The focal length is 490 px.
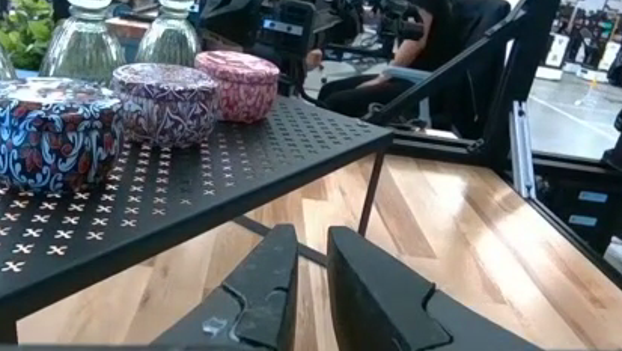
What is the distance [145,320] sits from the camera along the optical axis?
0.361 m

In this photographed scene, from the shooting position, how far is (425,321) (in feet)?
0.215

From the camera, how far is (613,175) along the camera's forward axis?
881 millimetres

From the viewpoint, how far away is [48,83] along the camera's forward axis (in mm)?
222

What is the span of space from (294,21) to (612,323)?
439 mm

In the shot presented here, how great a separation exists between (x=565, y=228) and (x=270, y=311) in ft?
2.281

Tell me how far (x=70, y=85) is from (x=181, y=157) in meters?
0.075

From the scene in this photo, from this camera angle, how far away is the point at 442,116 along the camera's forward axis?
0.974m

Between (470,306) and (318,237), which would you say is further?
(318,237)

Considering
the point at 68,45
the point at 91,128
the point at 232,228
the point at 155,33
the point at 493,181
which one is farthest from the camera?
the point at 493,181

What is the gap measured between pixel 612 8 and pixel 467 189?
110.65 inches

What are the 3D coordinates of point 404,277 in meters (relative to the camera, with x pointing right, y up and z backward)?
(0.015, -0.016, -0.079)

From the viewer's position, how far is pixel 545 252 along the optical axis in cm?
59.6

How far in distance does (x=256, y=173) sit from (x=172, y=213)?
71 mm

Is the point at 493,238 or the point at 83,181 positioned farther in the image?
the point at 493,238

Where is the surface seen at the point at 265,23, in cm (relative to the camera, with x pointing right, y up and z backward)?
(-5.2, 17.2, -54.7)

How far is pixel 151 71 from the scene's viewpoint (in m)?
0.298

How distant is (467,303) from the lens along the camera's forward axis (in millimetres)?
462

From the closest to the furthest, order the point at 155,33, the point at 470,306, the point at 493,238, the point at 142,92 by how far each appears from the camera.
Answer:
the point at 142,92 → the point at 155,33 → the point at 470,306 → the point at 493,238

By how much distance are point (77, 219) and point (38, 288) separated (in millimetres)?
45

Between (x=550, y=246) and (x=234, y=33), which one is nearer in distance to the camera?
(x=234, y=33)

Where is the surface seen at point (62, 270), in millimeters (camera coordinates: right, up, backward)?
(-88, -34, -167)

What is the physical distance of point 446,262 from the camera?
52.8 cm
